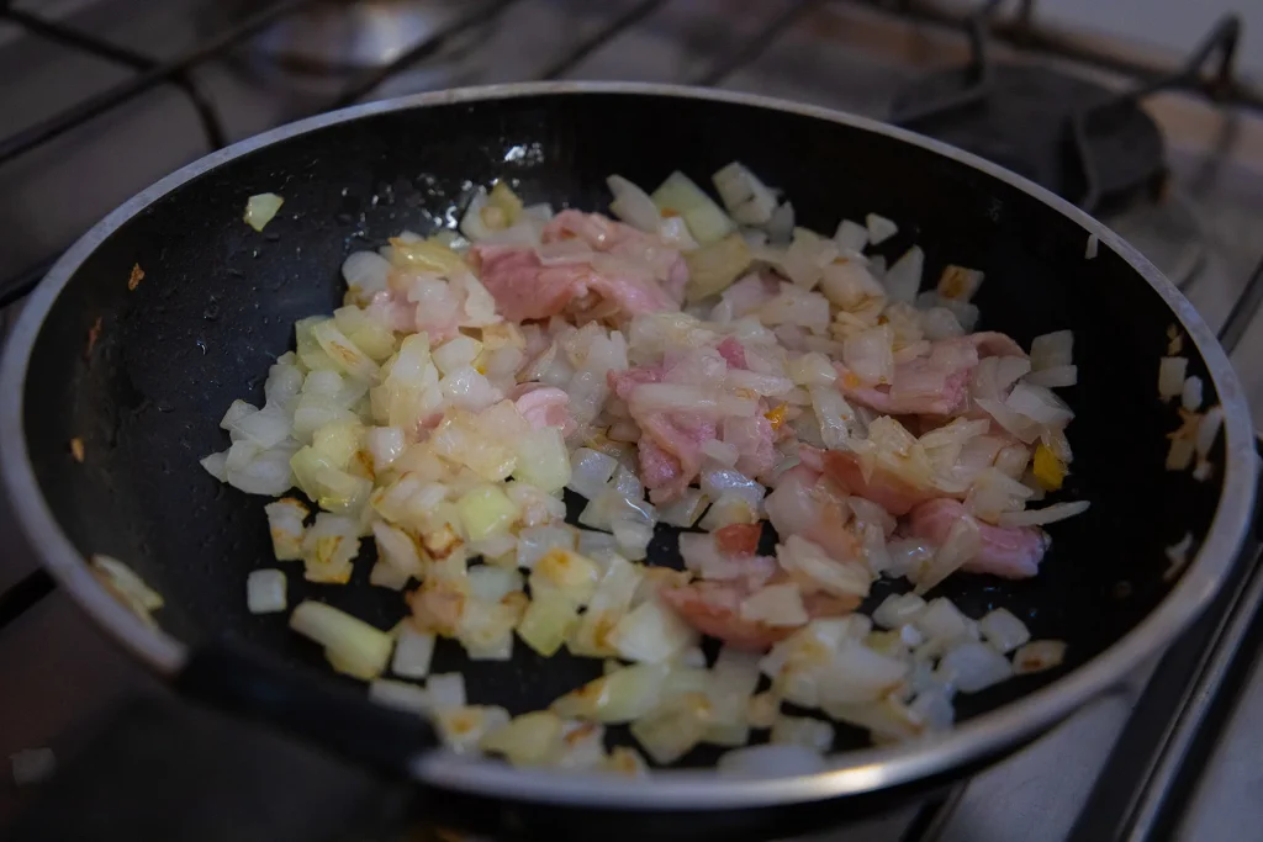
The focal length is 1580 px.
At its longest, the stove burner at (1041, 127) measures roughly 7 cm.
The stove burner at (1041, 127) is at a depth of 43 cm.
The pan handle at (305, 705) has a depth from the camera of 24 cm.
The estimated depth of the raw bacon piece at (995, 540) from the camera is 32 cm.
